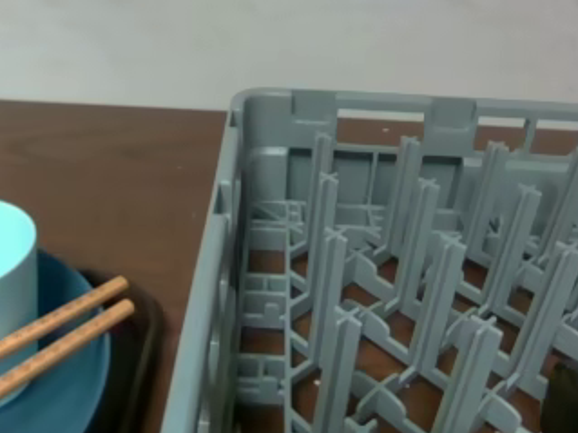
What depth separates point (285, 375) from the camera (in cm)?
29.3

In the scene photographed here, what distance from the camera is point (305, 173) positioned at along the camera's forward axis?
42.0 cm

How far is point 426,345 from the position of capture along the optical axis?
30.4 centimetres

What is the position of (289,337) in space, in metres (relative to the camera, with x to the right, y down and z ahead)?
(-0.001, 0.064, 0.316)

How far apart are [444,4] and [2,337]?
1.531ft

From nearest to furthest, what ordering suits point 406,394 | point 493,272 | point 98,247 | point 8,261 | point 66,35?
1. point 8,261
2. point 406,394
3. point 493,272
4. point 98,247
5. point 66,35

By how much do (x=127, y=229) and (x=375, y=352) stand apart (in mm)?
196

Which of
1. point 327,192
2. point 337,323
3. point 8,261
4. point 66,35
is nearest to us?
point 337,323

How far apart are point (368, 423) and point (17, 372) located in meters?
0.157

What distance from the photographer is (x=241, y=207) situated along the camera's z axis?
35.9cm

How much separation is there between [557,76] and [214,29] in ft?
1.084

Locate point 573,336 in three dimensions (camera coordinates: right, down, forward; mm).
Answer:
(151, 64, 327)

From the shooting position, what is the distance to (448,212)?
16.53 inches

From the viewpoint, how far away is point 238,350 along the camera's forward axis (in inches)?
11.88

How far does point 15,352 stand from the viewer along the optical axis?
242 mm

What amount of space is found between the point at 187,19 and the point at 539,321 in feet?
1.347

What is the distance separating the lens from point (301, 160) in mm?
415

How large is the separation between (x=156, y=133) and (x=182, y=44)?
9.2 cm

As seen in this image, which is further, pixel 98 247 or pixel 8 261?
pixel 98 247

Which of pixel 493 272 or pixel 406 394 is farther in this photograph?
pixel 493 272

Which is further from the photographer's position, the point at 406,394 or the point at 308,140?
the point at 308,140

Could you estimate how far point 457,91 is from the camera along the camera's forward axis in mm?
584

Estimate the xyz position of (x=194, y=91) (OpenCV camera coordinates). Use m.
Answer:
(-0.096, -0.126, 0.587)
